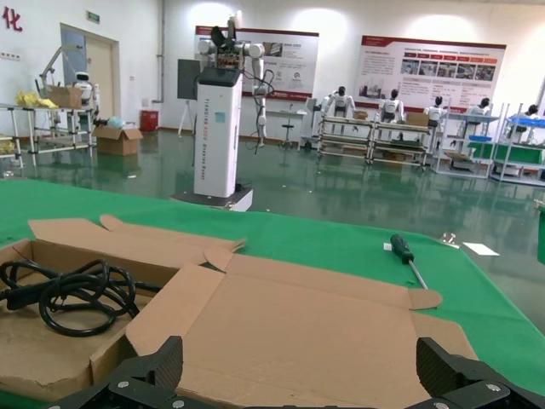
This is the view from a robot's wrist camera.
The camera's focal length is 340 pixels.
Of pixel (77, 32) and pixel (382, 380), the shallower in depth is pixel (382, 380).
Between pixel (74, 117) and pixel (178, 332), the one more in the foreground is pixel (178, 332).
The distance from the camera to pixel (422, 143) is 6.12 m.
The depth of pixel (148, 126) is 6.80 m.
